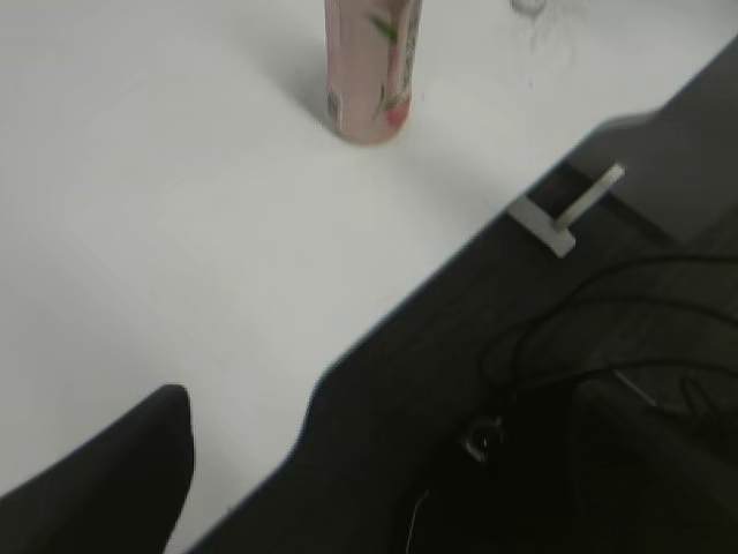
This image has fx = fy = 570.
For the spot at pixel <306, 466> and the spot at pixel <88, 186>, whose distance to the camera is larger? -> When the spot at pixel <306, 466> and the spot at pixel <88, 186> are compared by camera distance, the farther is the spot at pixel <306, 466>.
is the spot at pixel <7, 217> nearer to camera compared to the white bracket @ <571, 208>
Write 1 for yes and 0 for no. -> 1
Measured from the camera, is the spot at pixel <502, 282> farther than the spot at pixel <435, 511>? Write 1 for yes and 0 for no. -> 1
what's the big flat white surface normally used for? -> it looks like a tabletop, which is normally used for putting things on or working at.
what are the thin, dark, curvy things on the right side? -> they look like black cables.
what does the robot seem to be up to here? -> it may be moving toward something on the white surface, but the exact task isn't clear from this one photo.
